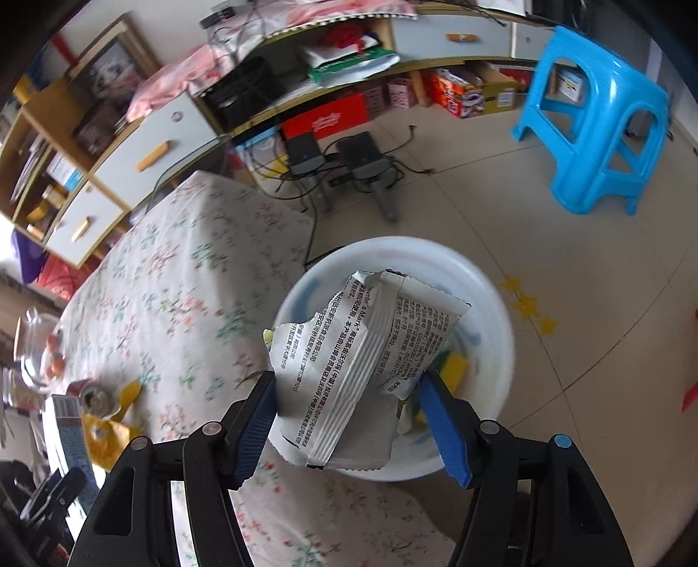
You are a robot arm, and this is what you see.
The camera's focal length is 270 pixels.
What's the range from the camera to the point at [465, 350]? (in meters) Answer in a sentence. Measured from the camera, the point at [465, 350] is 0.274 m away.
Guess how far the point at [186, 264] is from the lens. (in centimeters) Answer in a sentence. Looking through the camera, the point at [186, 264] is about 24.9 cm away.
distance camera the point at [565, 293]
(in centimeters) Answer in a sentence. Seen from the camera, the point at [565, 293] lies at a depth of 44.1 cm.
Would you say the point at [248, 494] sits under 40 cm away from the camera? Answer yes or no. Yes.
